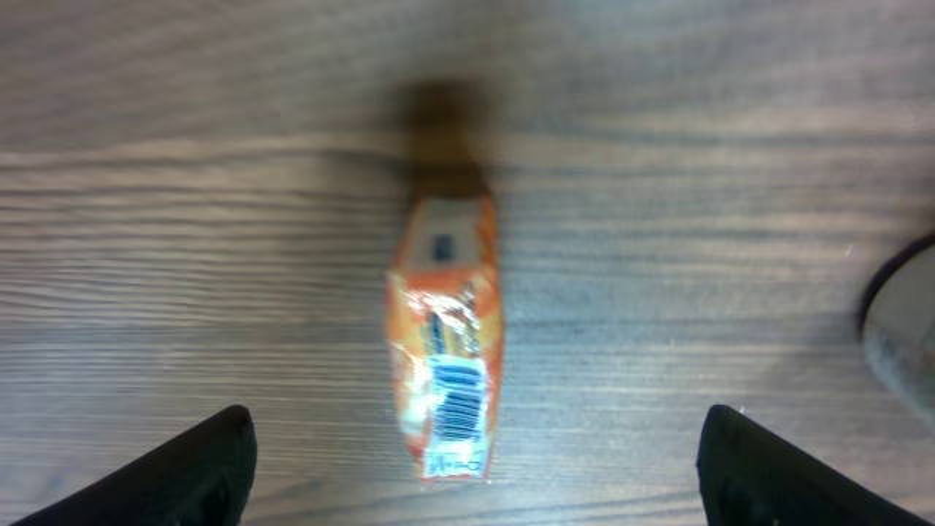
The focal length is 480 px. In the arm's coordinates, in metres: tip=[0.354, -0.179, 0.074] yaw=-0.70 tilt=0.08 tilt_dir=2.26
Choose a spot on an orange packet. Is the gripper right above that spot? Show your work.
Orange packet: at (443, 287)
Where the gripper would land: (474, 355)
Error right in the image ≈ -0.008 m
Error up in the image ≈ 0.018 m
Image right, in the arm's axes = (cos(yaw), sin(yaw)) = (cos(-0.70), sin(-0.70)) = (0.765, -0.644)
Image up, in the arm's axes = (-sin(yaw), cos(yaw)) = (0.644, 0.765)
Move = error right × image right + error up × image up = -0.008 × (0.765, -0.644) + 0.018 × (0.644, 0.765) = (0.005, 0.019) m
Target = tip + move = (0.354, -0.179) + (0.005, 0.019) = (0.359, -0.160) m
Distance to move = √(0.005² + 0.019²) = 0.01965 m
Lined up (within 0.02 m)? 0.01965 < 0.02, so yes
